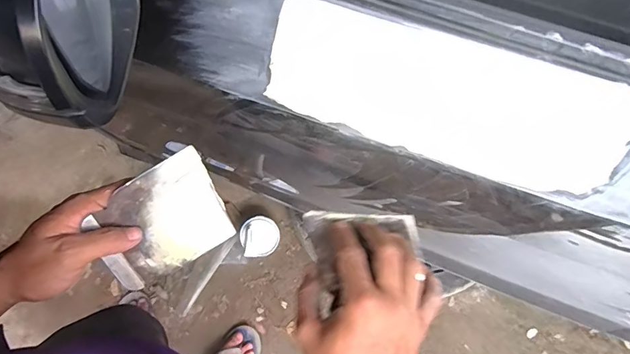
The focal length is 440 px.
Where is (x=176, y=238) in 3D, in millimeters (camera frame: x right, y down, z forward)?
(-136, 60, 417)

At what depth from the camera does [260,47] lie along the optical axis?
459 mm

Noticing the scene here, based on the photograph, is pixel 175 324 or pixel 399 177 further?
pixel 175 324

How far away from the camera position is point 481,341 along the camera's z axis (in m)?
1.440

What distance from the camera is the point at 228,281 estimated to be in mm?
1439

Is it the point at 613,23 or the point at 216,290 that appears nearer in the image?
the point at 613,23

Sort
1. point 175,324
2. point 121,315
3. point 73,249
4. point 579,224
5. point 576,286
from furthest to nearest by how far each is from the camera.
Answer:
1. point 175,324
2. point 121,315
3. point 576,286
4. point 579,224
5. point 73,249

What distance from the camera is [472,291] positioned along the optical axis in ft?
4.831

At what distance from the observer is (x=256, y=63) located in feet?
1.560

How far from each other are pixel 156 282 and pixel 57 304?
0.349 metres

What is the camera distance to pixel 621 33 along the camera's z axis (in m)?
0.374

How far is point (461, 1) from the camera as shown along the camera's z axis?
1.256 feet

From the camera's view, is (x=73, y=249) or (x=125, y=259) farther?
(x=125, y=259)

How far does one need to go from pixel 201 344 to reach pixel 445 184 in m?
1.154

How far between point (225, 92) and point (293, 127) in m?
0.094

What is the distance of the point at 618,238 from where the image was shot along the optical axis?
0.500m

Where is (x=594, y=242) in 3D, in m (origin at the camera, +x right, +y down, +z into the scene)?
(0.308, 0.072, 0.525)

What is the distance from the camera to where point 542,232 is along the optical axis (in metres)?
0.543

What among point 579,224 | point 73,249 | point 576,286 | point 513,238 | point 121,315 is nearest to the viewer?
point 73,249

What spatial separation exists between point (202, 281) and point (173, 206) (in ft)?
3.574

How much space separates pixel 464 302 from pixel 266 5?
4.211ft

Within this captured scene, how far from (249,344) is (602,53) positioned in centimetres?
124.7

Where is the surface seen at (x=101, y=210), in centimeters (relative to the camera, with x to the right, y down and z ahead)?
(-18.5, 2.9, 36.3)
